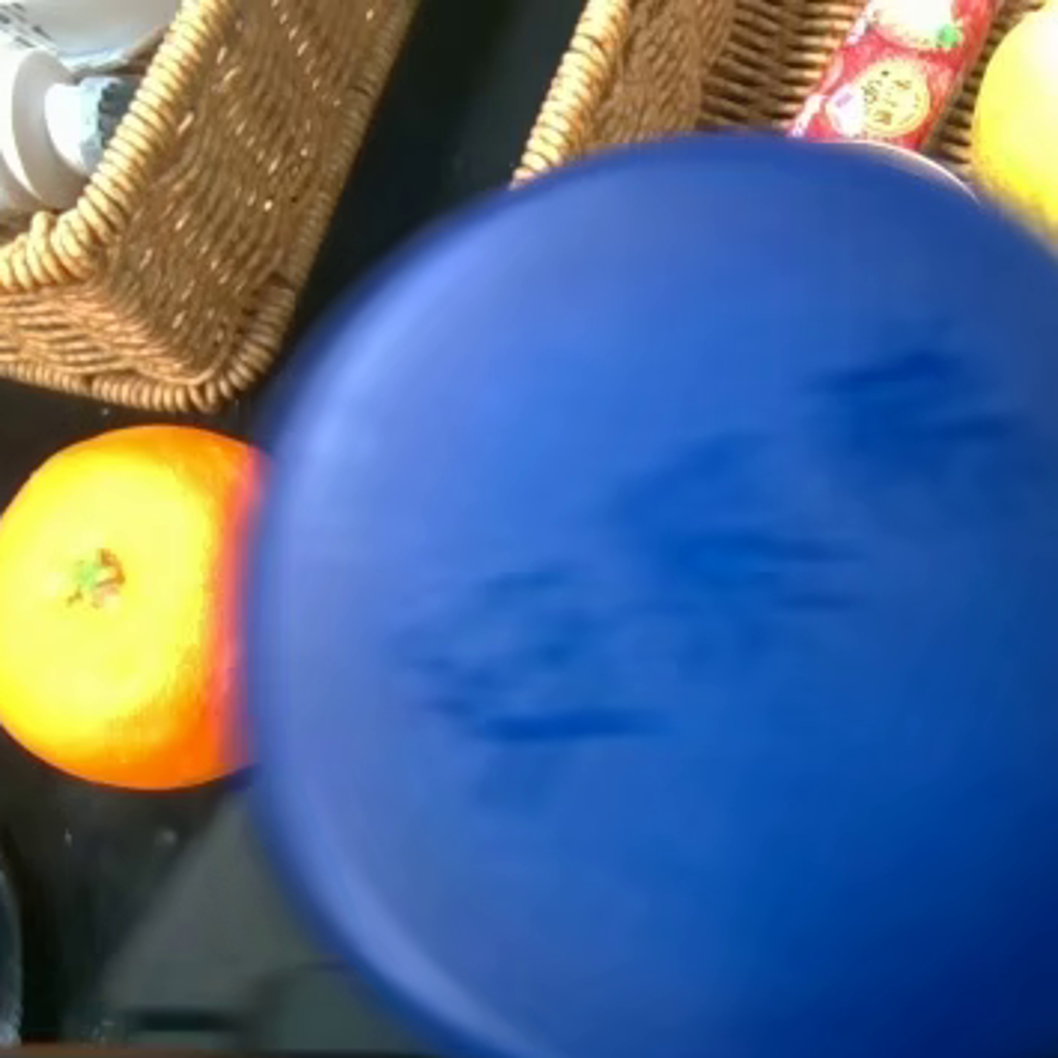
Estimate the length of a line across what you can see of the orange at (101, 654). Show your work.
True size ~ 6.7 cm
Opposite edges: (93, 779), (117, 434)
Apparent size = sqrt((117 - 93)**2 + (779 - 434)**2) = 346 px
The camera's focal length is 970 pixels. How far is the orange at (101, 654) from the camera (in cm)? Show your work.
Distance from the camera = focal length * true size / apparent size = 970 * 6.7 / 346 = 18.8 cm
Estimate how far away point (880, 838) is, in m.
0.054
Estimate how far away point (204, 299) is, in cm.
22.5
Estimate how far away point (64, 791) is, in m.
0.221
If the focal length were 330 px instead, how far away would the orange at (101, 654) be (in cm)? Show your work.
Distance from the camera = focal length * true size / apparent size = 330 * 6.7 / 346 = 6.4 cm
